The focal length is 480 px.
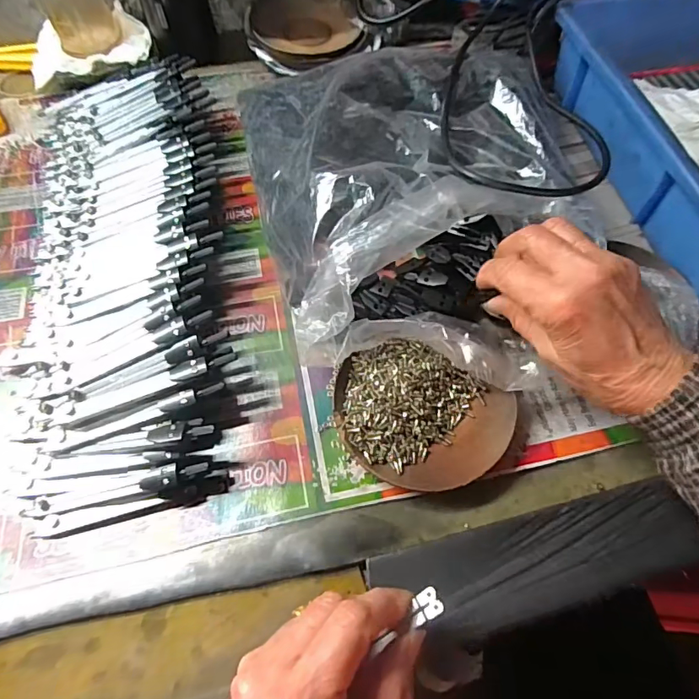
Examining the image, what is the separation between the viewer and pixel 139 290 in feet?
1.08

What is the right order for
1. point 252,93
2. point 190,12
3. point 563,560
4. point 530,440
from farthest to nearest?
point 190,12 → point 252,93 → point 530,440 → point 563,560

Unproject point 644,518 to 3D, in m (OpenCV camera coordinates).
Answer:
(0.175, 0.100, 0.279)

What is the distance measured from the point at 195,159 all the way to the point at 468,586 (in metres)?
0.36

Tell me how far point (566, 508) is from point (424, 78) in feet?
1.15

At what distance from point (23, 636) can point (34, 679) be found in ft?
0.07

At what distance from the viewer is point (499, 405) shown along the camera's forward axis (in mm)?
310

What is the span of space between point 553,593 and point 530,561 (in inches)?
0.77

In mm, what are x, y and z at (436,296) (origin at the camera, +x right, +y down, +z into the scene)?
(64, -39, 344)

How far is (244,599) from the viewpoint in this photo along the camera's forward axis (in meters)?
0.27

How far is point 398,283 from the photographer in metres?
0.36

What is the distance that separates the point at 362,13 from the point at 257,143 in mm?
219

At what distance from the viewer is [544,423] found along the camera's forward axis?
0.32 meters

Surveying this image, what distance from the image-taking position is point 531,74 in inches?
16.53

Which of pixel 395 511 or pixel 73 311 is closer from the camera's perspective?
pixel 395 511

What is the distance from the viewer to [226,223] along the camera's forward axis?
0.40 m

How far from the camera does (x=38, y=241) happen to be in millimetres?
390

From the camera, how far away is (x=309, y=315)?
0.30 m

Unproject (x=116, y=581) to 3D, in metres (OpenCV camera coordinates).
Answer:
(-0.130, 0.129, 0.275)

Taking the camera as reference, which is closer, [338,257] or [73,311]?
[338,257]

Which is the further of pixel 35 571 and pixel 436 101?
pixel 436 101

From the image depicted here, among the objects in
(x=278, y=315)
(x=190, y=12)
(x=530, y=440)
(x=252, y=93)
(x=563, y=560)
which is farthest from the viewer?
(x=190, y=12)

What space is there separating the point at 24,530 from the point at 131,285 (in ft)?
0.53
